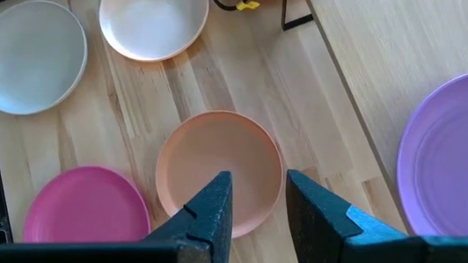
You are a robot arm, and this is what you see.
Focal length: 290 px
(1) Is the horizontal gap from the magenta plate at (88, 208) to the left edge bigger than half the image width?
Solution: no
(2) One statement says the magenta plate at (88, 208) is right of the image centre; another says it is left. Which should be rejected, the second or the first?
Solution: the first
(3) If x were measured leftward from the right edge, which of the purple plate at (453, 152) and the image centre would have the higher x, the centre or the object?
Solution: the centre
